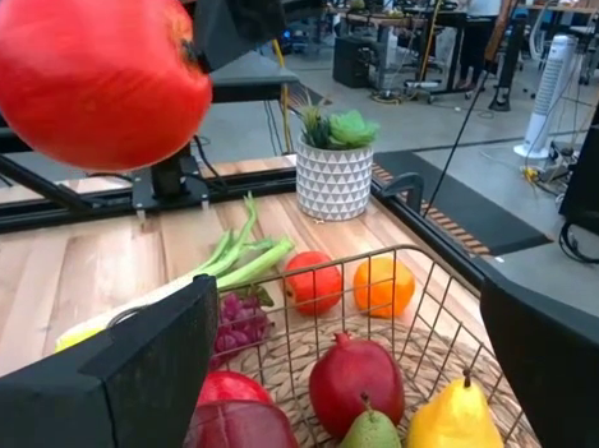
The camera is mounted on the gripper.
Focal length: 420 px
1. To set a block down between the green pear at x=368, y=428 and the yellow pear at x=461, y=416 in the image, which side of the green pear at x=368, y=428 should it go on, left or right?
right
2. If the gripper drifted off the green pear at x=368, y=428 and ended up over the yellow pear at x=461, y=416, which way did it drift, right or left?
right
